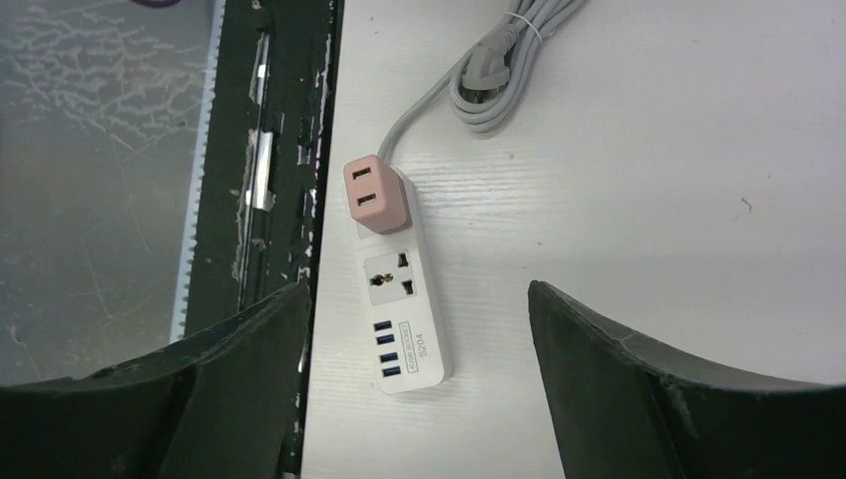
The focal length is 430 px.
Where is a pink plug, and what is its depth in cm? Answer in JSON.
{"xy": [371, 179], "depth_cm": 26.7}
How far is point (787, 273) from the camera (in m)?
0.273
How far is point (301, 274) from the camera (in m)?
0.352
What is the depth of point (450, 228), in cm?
33.0
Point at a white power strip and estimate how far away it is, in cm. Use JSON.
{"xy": [406, 334], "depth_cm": 29.4}
